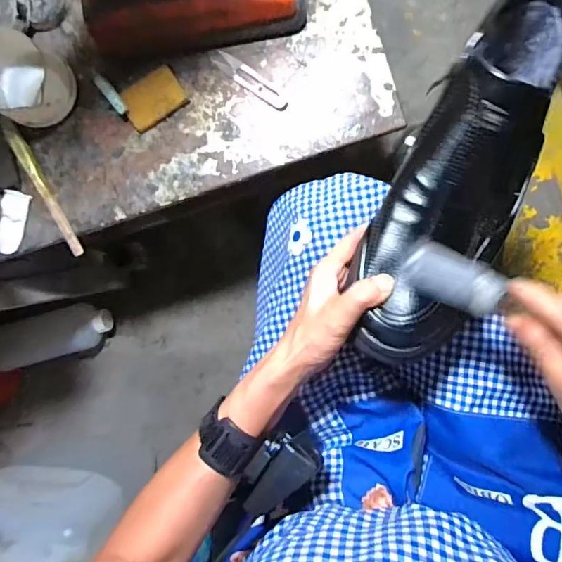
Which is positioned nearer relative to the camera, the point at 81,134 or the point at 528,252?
the point at 81,134

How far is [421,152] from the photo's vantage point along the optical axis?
305 millimetres

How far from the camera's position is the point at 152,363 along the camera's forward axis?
37.43 inches

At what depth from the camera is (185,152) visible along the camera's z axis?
1.708 ft

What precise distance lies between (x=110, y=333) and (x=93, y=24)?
636mm

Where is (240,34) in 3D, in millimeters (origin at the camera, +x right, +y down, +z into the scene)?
(-44, -272, 471)

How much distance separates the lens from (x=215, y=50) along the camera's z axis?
1.652 ft

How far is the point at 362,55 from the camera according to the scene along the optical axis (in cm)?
48.4

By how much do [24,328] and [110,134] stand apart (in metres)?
0.532

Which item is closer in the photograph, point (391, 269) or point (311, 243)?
point (391, 269)

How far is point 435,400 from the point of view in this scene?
1.422 feet

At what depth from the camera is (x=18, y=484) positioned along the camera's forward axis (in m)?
0.806

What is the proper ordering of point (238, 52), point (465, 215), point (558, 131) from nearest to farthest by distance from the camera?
point (465, 215) < point (238, 52) < point (558, 131)

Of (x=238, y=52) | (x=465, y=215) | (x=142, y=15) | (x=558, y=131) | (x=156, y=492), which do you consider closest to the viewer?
(x=465, y=215)

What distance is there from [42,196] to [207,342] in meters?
0.477

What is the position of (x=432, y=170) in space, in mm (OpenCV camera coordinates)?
(106, -77, 294)

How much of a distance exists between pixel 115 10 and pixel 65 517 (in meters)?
0.701

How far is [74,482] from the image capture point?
0.824m

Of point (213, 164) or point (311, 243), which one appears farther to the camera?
point (213, 164)

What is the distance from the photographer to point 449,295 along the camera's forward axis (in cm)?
29.3

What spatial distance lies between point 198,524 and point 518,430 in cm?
29.9

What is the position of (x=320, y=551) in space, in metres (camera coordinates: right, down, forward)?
(0.027, 0.169, 0.296)

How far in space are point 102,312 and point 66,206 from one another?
39.7 cm
